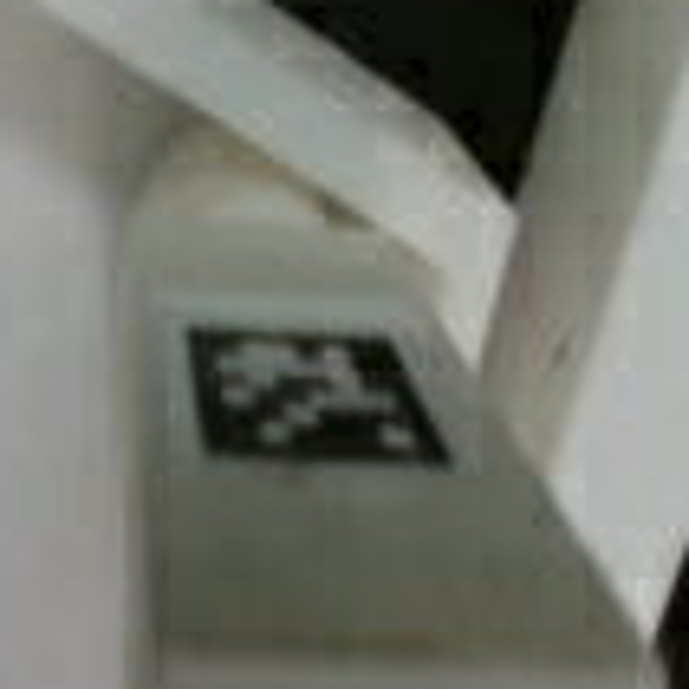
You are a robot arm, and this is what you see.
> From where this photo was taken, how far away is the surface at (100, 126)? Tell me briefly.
The depth is 13.9 cm.
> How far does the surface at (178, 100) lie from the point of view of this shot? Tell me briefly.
Close to 14.1 cm.
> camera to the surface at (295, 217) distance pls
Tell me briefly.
Maybe 12.9 cm.
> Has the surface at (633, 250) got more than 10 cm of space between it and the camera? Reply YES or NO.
YES
